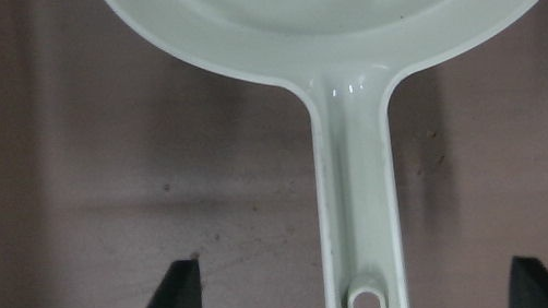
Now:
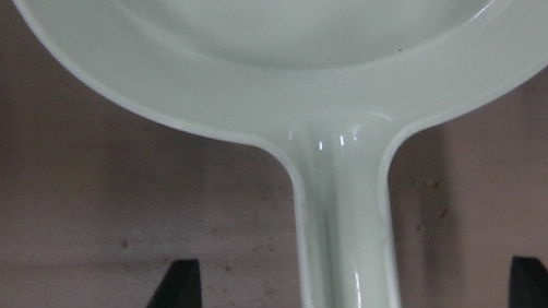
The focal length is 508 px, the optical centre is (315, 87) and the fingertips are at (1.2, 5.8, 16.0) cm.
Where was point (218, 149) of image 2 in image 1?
[248, 105]
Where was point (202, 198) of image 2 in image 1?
[233, 148]
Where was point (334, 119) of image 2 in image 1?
[345, 71]
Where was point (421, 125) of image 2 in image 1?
[413, 69]
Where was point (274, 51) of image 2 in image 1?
[295, 19]
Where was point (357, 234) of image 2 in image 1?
[364, 162]
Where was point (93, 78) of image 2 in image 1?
[149, 34]
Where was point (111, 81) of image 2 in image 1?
[163, 37]
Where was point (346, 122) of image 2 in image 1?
[354, 73]
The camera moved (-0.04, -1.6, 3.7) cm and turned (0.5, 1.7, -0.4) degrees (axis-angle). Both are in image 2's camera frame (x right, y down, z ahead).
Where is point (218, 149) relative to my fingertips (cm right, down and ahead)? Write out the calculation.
Same point in image 1: (248, 105)
Lens distortion: small
With the camera's turn undone = (248, 105) rotated by (-0.5, -1.7, 0.4) degrees = (232, 109)
Parallax in y = 109 - 149 = -40 px
Pixels from centre = 109 - 87 = 22 px
Depth = (focal length · move down - pixels from centre · move ahead) / parallax = (508 · (-1.6) - 22 · 3.7) / (-40) = (-812.8 - 81.4) / (-40) = -894.2 / (-40) = 22.4 cm
Right of the camera = (x - centre x) · depth / focal length = (218 - 315) · 22.4 / 508 = -4.3 cm
Down from the camera = (y - centre y) · depth / focal length = (149 - 87) · 22.4 / 508 = 2.7 cm
Offset = (right, down, depth) - fingertips = (-4.3, 2.7, 22.4) - (1.2, 5.8, 16.0) = (-5.5, -3.1, 6.4) cm
Between the fingers? no
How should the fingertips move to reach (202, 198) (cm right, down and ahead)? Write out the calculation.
Same point in image 1: (233, 148)
Lens distortion: small
With the camera's turn undone = (233, 148) rotated by (-0.5, -1.7, 0.4) degrees = (217, 152)
Parallax in y = 152 - 198 = -46 px
Pixels from centre = 152 - 87 = 65 px
Depth = (focal length · move down - pixels from centre · move ahead) / parallax = (508 · (-1.6) - 65 · 3.7) / (-46) = (-812.8 - 240.5) / (-46) = -1053.3 / (-46) = 22.9 cm
Right of the camera = (x - centre x) · depth / focal length = (202 - 315) · 22.9 / 508 = -5.1 cm
Down from the camera = (y - centre y) · depth / focal length = (198 - 87) · 22.9 / 508 = 5.0 cm
Offset = (right, down, depth) - fingertips = (-5.1, 5.0, 22.9) - (1.2, 5.8, 16.0) = (-6.3, -0.8, 6.9) cm
Between the fingers? no
